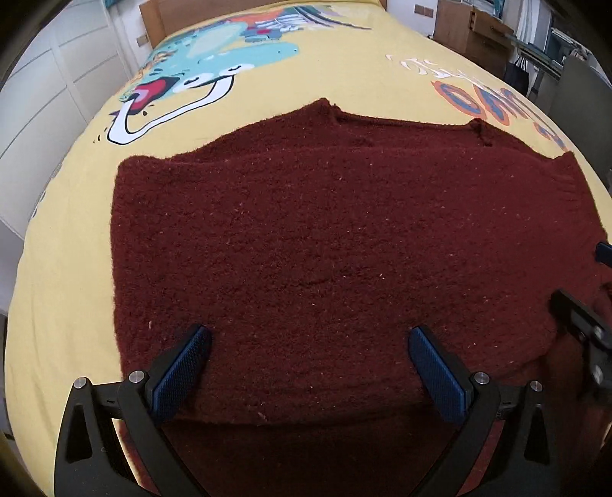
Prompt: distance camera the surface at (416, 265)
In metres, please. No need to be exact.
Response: ~0.12 m.

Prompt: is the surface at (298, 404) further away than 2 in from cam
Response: Yes.

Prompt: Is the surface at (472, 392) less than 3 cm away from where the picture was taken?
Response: No.

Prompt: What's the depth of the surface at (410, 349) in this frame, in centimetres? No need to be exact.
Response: ~10 cm.

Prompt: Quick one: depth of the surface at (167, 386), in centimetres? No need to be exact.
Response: ~7 cm.

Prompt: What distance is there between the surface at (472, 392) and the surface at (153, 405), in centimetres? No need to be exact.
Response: ~11 cm.

